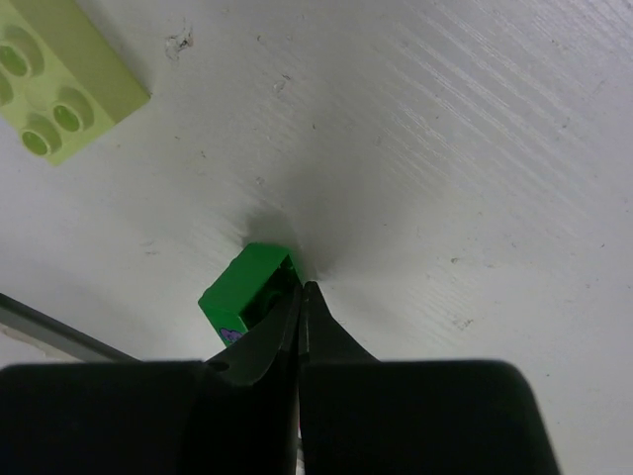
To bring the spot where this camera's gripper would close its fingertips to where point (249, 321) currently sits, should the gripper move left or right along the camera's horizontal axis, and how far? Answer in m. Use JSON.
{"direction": "left", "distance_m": 0.018}

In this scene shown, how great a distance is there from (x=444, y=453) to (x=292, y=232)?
116 mm

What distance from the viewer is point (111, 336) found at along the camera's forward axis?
21.7cm

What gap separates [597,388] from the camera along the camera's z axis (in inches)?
6.58

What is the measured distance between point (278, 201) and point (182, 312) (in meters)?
0.089

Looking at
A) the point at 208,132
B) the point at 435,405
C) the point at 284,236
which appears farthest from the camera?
the point at 284,236

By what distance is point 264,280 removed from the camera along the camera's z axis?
0.439ft

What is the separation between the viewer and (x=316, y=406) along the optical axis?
3.2cm

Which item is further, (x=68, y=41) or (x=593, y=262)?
(x=593, y=262)

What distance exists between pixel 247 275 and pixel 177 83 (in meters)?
0.065

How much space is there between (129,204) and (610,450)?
10.09 inches

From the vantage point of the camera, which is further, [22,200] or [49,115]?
[22,200]

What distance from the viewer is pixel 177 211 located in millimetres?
146

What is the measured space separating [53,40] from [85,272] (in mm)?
117

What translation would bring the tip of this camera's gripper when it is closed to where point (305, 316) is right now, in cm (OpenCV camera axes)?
(0.2, 0.1, -4.2)

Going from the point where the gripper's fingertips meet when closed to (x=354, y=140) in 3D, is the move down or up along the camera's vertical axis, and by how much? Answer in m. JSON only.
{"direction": "up", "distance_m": 0.049}

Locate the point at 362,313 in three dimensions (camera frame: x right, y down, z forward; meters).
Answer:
(0.018, 0.030, 0.164)

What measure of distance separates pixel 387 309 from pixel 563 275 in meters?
0.064

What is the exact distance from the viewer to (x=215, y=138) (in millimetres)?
123

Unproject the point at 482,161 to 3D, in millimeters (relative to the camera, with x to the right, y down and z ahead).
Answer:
(47, -22, 112)

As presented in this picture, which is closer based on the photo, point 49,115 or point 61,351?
point 49,115

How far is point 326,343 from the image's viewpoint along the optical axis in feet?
0.284

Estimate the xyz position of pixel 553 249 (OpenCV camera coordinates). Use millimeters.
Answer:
(76, 3, 126)

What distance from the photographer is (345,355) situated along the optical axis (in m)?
0.079

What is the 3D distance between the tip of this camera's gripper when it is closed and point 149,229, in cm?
6.7

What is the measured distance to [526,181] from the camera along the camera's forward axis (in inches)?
4.44

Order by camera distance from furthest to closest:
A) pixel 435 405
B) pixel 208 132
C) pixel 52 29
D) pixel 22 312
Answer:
pixel 22 312 > pixel 208 132 > pixel 52 29 > pixel 435 405
